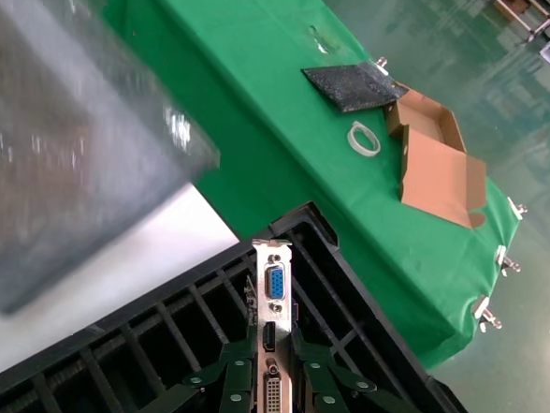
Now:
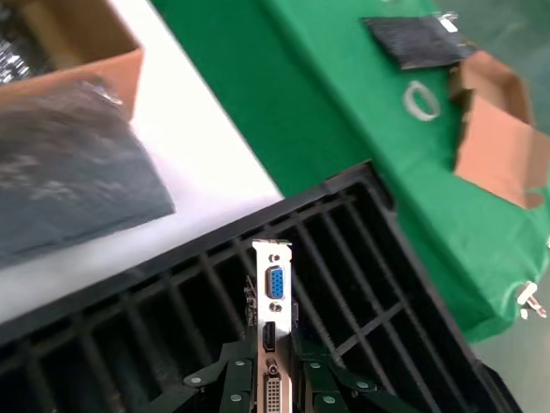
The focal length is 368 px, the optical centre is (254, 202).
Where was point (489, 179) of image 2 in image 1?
[434, 204]
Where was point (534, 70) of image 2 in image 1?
[471, 99]
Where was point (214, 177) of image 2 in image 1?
[173, 229]
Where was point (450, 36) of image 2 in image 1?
[383, 79]
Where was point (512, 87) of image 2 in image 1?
[444, 120]
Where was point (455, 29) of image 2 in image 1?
[386, 73]
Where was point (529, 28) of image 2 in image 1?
[461, 63]
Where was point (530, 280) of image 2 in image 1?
[484, 295]
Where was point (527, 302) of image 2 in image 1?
[482, 315]
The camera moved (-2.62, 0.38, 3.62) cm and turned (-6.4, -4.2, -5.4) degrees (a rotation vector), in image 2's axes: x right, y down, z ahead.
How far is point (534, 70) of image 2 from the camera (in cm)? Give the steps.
Match in image 1: (471, 99)
Lens distortion: small
Corrected for the turn = (471, 99) rotated by (6.4, 4.2, 5.4) degrees = (530, 71)
Disparity in x = 530 - 534 = -4 px, too small to triangulate
Depth ≈ 327.6 cm
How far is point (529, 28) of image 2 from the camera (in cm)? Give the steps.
Match in image 1: (461, 63)
Lens distortion: small
Corrected for the turn = (461, 63) rotated by (6.4, 4.2, 5.4) degrees = (525, 30)
Disparity in x = 525 - 529 = -4 px, too small to triangulate
Depth ≈ 359.4 cm
